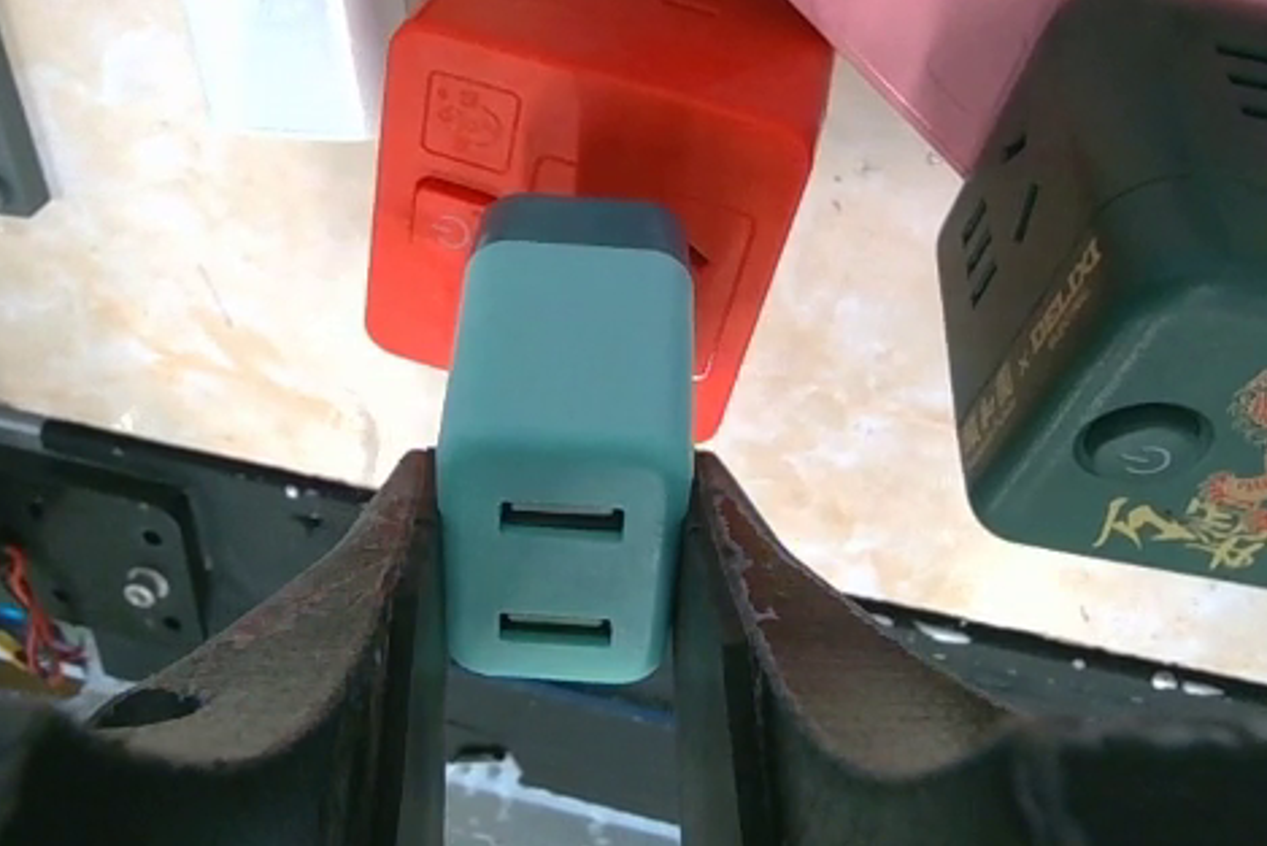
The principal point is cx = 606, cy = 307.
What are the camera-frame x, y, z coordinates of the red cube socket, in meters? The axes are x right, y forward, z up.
[0.000, 0.156, 0.032]
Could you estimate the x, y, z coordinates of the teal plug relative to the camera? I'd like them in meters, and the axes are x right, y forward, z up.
[-0.004, 0.120, -0.008]
